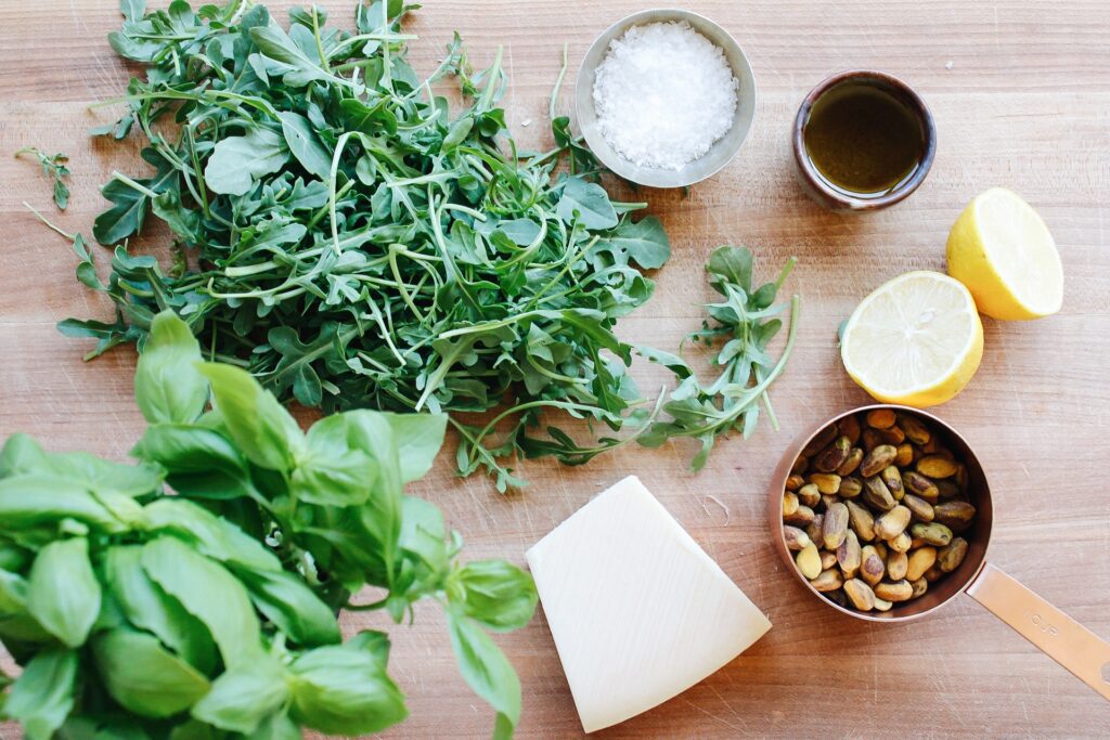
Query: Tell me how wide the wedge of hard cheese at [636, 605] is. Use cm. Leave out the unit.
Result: 8.5
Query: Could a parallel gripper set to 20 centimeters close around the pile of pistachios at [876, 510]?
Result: yes
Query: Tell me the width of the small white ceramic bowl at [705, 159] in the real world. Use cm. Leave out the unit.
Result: 7.3
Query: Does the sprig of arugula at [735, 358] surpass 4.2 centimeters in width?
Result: yes
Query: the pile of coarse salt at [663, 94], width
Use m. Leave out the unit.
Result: 0.059
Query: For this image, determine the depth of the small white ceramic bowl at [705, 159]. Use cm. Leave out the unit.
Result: 55.1
